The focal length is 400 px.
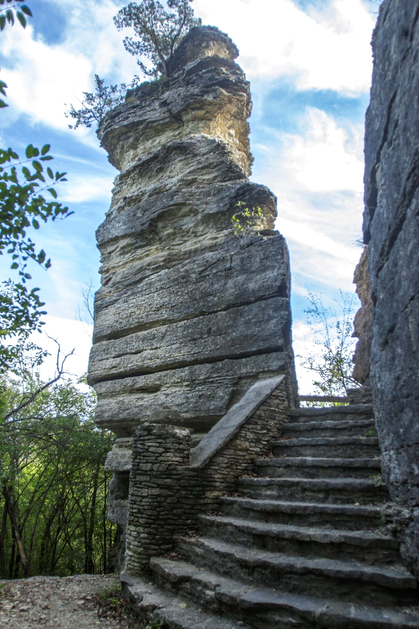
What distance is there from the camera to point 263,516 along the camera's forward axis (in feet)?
13.4

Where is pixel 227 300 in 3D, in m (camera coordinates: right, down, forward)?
(0.32, -0.24, 7.04)

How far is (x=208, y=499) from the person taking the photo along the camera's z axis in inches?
186

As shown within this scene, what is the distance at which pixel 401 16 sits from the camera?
3412 mm

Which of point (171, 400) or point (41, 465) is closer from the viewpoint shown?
point (171, 400)

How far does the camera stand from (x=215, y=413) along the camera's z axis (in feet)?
20.9

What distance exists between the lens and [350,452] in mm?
4492

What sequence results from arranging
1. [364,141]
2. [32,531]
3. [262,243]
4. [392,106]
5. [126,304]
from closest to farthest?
[392,106]
[364,141]
[262,243]
[126,304]
[32,531]

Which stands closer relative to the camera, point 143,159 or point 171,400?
point 171,400

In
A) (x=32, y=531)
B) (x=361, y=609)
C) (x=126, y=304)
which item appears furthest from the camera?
(x=32, y=531)

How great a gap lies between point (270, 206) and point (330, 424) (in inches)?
175

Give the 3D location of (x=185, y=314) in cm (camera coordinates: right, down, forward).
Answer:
(-45, 1, 750)

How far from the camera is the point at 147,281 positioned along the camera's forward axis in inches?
331

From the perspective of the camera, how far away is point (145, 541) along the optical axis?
4613mm

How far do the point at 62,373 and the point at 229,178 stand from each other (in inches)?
325

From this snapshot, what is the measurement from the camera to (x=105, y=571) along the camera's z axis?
981 centimetres

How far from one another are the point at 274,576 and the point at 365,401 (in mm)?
3388

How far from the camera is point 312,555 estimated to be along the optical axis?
3.35 m

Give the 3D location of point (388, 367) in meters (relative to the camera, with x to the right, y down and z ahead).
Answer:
(1.60, 0.47, 3.54)

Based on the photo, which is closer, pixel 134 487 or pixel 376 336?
pixel 376 336

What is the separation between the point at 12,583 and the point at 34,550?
32.6 ft

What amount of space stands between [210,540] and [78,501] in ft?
35.0

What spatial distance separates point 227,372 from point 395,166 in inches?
160
